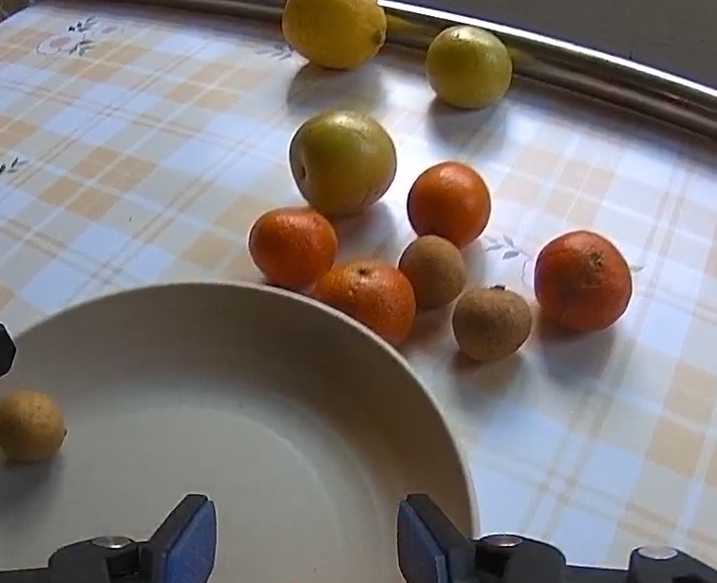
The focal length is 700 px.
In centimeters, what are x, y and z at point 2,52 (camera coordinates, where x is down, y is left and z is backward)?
(-19.5, 27.8, -48.8)

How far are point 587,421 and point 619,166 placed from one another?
0.159 m

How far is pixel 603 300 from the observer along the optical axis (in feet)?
0.828

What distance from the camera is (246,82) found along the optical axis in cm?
41.4

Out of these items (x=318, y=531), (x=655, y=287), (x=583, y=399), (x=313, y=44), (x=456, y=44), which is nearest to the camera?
(x=318, y=531)

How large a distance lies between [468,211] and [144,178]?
171 mm

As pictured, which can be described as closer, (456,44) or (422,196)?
(422,196)

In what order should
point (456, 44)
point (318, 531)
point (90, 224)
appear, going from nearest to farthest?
point (318, 531) → point (90, 224) → point (456, 44)

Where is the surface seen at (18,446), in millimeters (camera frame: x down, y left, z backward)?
(53, 117, -220)

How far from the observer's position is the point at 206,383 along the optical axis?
9.98 inches

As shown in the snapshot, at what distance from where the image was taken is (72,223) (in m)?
0.332

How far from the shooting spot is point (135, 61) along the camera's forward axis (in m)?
0.445

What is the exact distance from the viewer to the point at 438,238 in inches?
10.96

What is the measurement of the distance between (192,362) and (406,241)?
10.8 centimetres

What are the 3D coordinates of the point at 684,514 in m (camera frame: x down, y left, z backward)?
(0.073, -0.112, -0.213)

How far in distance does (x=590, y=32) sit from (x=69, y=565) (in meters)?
1.480

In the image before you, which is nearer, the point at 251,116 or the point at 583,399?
the point at 583,399

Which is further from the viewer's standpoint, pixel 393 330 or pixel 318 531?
pixel 393 330

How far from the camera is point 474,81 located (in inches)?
14.26

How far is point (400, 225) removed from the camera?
1.039 feet

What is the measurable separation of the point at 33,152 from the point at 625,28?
4.120ft

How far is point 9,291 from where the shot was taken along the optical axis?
0.300 m

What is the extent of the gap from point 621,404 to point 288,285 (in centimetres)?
13.7
